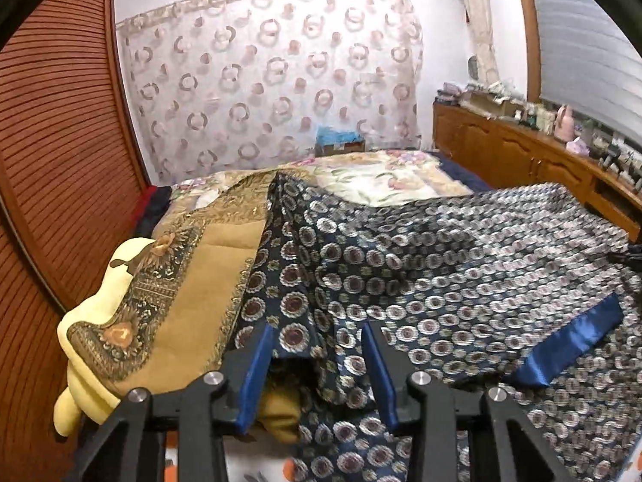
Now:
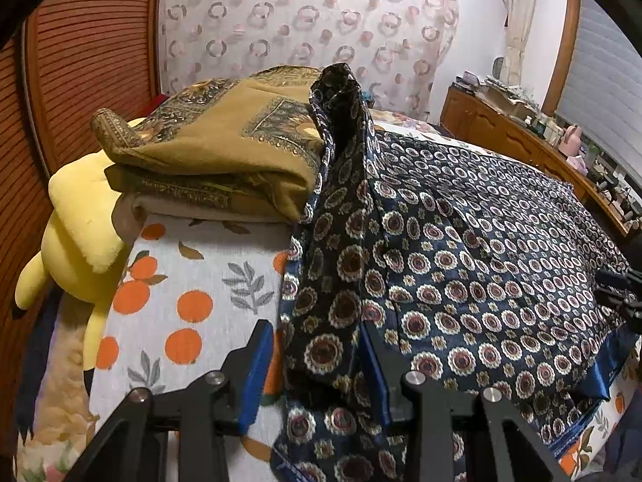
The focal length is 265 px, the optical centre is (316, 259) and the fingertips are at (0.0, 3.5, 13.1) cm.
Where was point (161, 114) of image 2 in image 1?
[134, 300]
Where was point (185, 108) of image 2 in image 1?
[154, 290]
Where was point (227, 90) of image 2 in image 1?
[193, 249]
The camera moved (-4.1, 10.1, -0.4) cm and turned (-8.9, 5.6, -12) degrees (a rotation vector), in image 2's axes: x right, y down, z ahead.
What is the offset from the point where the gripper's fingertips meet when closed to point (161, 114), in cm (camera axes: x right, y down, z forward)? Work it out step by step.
Match in image 1: (134, 300)
Lens distortion: too large to triangulate
Depth by eye: about 18.6 cm
Right of the camera: about -14.3 cm
Down from the camera: about -13.4 cm
Offset = (right, down, depth) - fingertips = (-14.3, -13.4, 18.6) - (0.0, 3.5, 13.1) = (-14.3, -16.9, 5.5) cm
Between the fingers? no
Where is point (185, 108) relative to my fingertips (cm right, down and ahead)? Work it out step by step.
Match in image 1: (154, 290)
Lens distortion: too large to triangulate
Depth by eye: about 19.3 cm
Right of the camera: about -12.1 cm
Down from the camera: about -14.0 cm
Offset = (right, down, depth) - fingertips = (-12.1, -14.0, 19.3) - (0.0, 3.5, 13.1) = (-12.1, -17.5, 6.2) cm
Between the fingers? no
